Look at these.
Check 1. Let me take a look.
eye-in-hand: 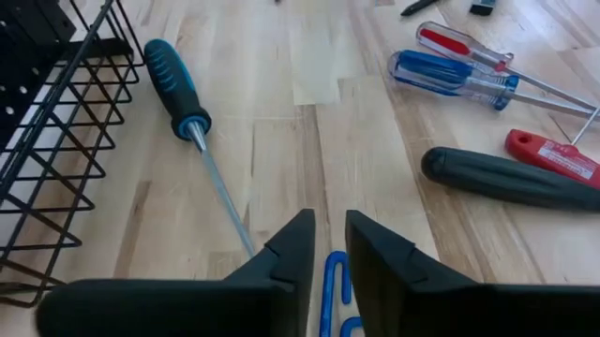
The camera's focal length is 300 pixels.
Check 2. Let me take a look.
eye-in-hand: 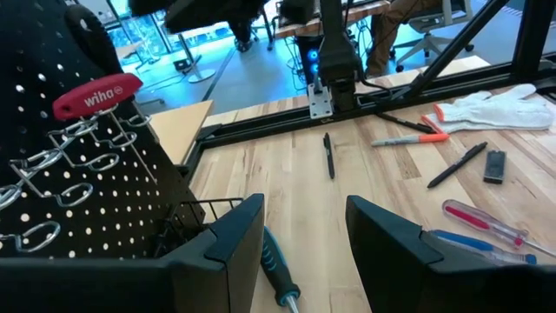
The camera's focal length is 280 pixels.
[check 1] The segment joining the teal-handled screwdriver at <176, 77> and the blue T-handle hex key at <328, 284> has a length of 21.4 centimetres.
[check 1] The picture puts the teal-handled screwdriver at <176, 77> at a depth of 26.7 centimetres.
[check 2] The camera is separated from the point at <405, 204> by 42.4 centimetres.
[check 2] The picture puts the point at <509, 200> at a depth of 38.3 centimetres.
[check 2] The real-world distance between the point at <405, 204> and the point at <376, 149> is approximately 14.5 centimetres.
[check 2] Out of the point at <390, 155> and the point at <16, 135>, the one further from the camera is the point at <390, 155>.
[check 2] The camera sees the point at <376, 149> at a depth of 53.9 centimetres.
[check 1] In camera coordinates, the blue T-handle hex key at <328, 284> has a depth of 19.4 centimetres.
